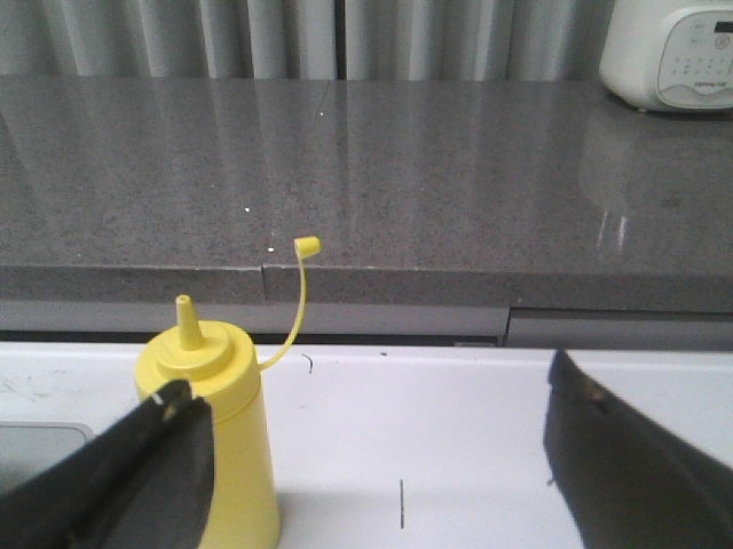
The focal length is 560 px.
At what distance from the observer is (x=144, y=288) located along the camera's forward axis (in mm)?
501

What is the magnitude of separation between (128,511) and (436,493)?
1.199 ft

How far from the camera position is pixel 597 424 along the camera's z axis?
0.091 meters

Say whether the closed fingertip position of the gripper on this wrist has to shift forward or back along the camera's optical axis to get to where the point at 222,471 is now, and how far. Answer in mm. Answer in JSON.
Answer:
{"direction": "forward", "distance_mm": 183}

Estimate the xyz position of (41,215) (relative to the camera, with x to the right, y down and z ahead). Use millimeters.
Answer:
(-321, -46, 568)

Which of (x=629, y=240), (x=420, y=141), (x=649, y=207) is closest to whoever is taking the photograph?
(x=629, y=240)

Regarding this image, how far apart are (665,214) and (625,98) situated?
352mm

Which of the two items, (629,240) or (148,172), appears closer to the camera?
(629,240)

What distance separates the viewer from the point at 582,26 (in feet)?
3.207

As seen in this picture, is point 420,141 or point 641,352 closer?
point 641,352

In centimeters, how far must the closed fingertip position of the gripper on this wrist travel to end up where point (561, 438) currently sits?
3.6

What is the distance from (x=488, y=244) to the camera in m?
0.528

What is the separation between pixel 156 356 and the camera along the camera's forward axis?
284mm

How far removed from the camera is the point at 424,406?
48.1cm

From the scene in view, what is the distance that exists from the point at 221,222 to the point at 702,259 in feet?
1.464

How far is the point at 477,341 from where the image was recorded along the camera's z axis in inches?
21.66

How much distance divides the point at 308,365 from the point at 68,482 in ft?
1.480

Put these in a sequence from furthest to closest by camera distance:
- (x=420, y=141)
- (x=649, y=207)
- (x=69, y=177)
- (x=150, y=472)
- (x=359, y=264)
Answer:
(x=420, y=141), (x=69, y=177), (x=649, y=207), (x=359, y=264), (x=150, y=472)

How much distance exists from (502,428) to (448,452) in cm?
5.2

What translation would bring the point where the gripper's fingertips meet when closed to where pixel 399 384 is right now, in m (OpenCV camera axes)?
(0.029, 0.078, 0.385)

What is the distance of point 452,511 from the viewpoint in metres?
0.399

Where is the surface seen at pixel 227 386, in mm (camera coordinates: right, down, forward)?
(-67, 61, 278)

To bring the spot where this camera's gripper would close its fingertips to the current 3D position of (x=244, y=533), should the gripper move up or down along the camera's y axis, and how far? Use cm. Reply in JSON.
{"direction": "down", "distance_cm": 13.0}

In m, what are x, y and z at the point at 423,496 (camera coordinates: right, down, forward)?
(0.043, 0.170, 0.408)

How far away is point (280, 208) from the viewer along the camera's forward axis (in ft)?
1.921

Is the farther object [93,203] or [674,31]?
[674,31]

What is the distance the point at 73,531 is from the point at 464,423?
0.427 meters
